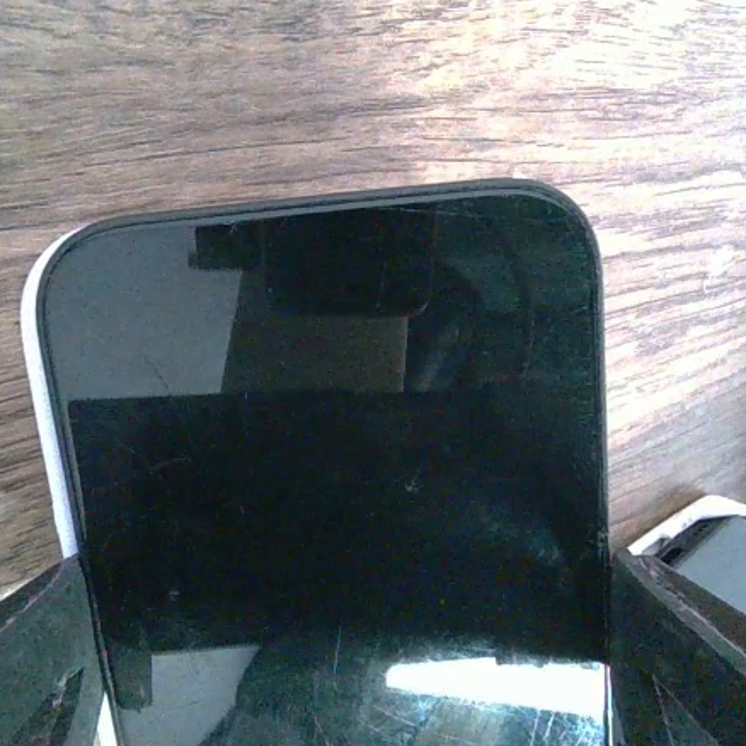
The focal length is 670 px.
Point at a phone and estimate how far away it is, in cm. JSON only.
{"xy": [321, 409], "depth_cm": 9.0}
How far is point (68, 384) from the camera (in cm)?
8.9
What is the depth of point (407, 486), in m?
0.092
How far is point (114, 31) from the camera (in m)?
0.096
